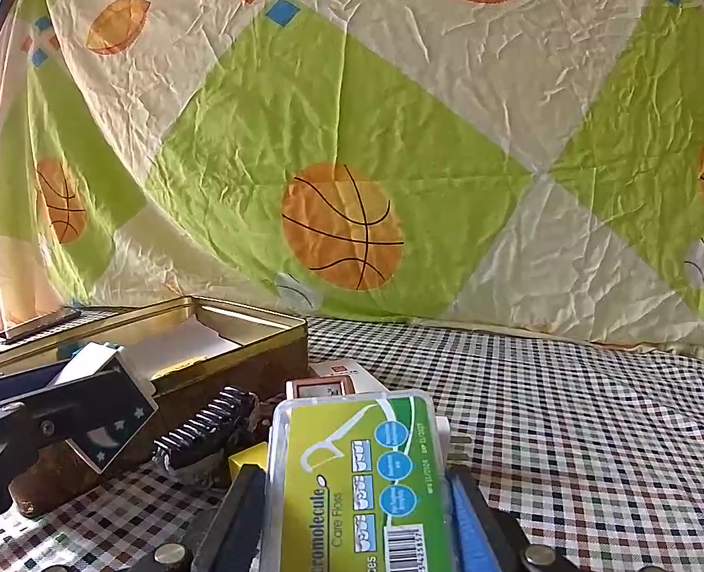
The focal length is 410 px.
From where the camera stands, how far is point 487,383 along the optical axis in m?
0.365

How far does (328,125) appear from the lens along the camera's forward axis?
1.589 ft

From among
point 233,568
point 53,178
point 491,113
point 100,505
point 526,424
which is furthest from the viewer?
point 53,178

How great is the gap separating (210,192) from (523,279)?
418mm

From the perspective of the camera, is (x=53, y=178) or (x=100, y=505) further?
(x=53, y=178)

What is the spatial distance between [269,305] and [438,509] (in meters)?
0.508

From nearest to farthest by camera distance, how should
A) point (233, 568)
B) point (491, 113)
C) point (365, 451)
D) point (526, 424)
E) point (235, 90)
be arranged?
point (233, 568), point (365, 451), point (526, 424), point (491, 113), point (235, 90)

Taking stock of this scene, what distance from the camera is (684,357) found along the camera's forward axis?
0.401m

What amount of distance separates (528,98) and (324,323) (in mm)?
386

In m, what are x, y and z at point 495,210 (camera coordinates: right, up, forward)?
(0.167, 0.094, 0.463)

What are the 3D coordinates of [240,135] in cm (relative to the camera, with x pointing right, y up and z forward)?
(-14.4, 20.3, 50.7)

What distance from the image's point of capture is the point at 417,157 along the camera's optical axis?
1.545 feet

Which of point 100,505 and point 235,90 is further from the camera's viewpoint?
point 235,90

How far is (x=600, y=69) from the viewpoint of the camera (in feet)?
1.312

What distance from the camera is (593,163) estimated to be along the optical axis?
1.394 feet

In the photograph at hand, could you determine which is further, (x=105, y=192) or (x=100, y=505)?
(x=105, y=192)

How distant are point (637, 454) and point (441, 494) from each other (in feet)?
0.811

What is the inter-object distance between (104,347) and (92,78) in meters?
0.646

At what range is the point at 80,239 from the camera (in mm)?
598

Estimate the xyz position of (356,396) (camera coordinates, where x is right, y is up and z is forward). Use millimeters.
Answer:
(1, -35, 126)

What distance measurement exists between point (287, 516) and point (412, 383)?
0.919 feet

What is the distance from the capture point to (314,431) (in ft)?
0.378

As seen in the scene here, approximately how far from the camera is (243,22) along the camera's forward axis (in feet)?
1.566
